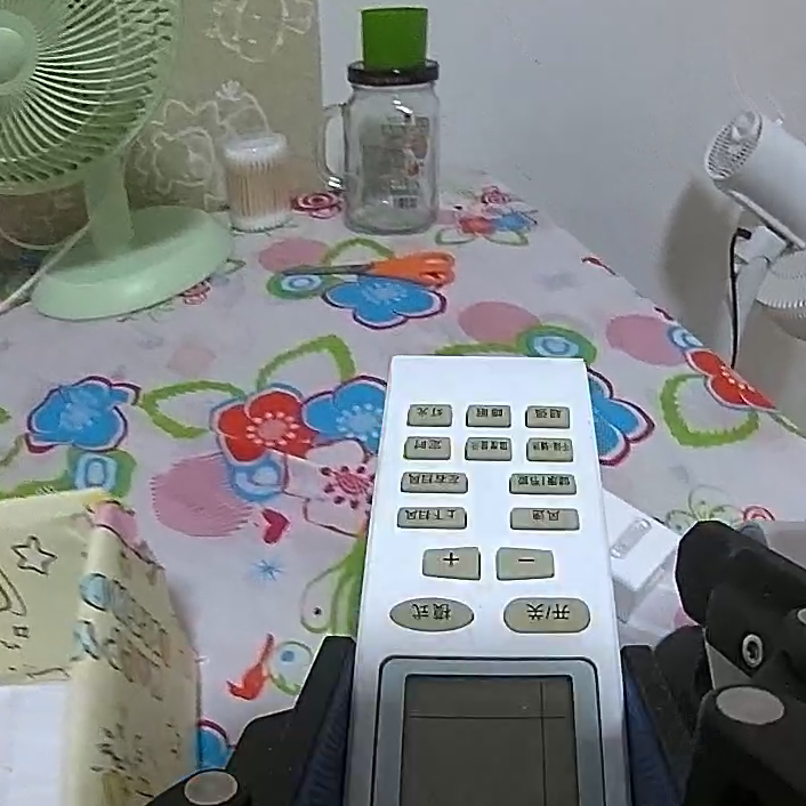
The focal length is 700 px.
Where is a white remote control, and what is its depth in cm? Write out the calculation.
Position in the image: (489, 593)
Edge pixels: (355, 659), (619, 655)
Size in pixels = sqrt((619 - 355)**2 + (659 - 655)**2) = 264 px
True size ~ 4.3 cm
Distance from the camera = focal length * true size / size in pixels = 700 * 4.3 / 264 = 11.4 cm
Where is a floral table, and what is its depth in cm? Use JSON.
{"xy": [269, 316], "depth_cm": 45.0}
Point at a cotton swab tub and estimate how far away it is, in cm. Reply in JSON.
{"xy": [255, 179], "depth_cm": 53.0}
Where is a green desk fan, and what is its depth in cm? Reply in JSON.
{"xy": [30, 54], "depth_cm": 28.2}
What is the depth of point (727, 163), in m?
0.67
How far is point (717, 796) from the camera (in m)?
0.06
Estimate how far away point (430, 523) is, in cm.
12.5
